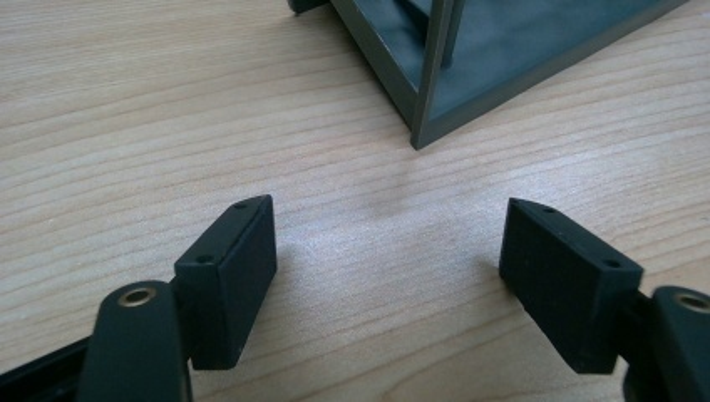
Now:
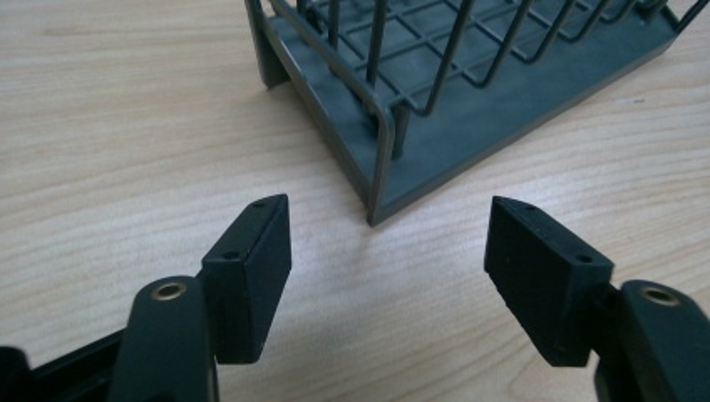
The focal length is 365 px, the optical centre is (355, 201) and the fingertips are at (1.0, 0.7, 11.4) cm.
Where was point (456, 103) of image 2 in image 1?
[513, 7]
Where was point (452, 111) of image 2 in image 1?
[509, 17]
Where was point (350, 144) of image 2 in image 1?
[393, 50]
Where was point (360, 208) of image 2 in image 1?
[403, 131]
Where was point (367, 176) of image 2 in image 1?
[413, 85]
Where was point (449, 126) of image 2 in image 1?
[506, 34]
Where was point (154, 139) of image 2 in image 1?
[173, 67]
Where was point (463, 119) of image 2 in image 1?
[521, 27]
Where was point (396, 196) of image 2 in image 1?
[445, 111]
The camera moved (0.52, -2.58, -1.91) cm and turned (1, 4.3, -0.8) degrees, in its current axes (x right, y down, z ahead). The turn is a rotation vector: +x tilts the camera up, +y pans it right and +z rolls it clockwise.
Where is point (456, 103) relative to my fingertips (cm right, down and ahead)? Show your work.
Match in image 1: (513, 7)
Lens distortion: small
With the camera's turn undone = (513, 7) rotated by (-1, -4.3, 0.8) degrees = (483, 22)
Shift in y = 22 - 103 = -81 px
Pixels from centre = 22 - 201 = -179 px
Depth = (focal length * move down - pixels from centre * move ahead) / shift = (365 * (-2.58) - (-179) * (-1.91)) / (-81) = (-941.7 - 341.89) / (-81) = -1283.59 / (-81) = 15.8 cm
Right of the camera = (x - centre x) * depth / focal length = (456 - 355) * 15.8 / 365 = 4.4 cm
Down from the camera = (y - centre y) * depth / focal length = (103 - 201) * 15.8 / 365 = -4.2 cm
From the fingertips = (right, down, depth) - fingertips = (4.4, -4.2, 15.8) - (1.0, 0.7, 11.4) = (3.4, -4.9, 4.4) cm
Between the fingers? no
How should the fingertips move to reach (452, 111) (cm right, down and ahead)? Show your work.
Match in image 1: (509, 17)
Lens distortion: small
With the camera's turn undone = (509, 17) rotated by (-1, -4.3, 0.8) degrees = (479, 32)
Shift in y = 32 - 111 = -79 px
Pixels from centre = 32 - 201 = -169 px
Depth = (focal length * move down - pixels from centre * move ahead) / shift = (365 * (-2.58) - (-169) * (-1.91)) / (-79) = (-941.7 - 322.79) / (-79) = -1264.49 / (-79) = 16.0 cm
Right of the camera = (x - centre x) * depth / focal length = (452 - 355) * 16.0 / 365 = 4.3 cm
Down from the camera = (y - centre y) * depth / focal length = (111 - 201) * 16.0 / 365 = -3.9 cm
From the fingertips = (right, down, depth) - fingertips = (4.3, -3.9, 16.0) - (1.0, 0.7, 11.4) = (3.3, -4.6, 4.6) cm
Between the fingers? no
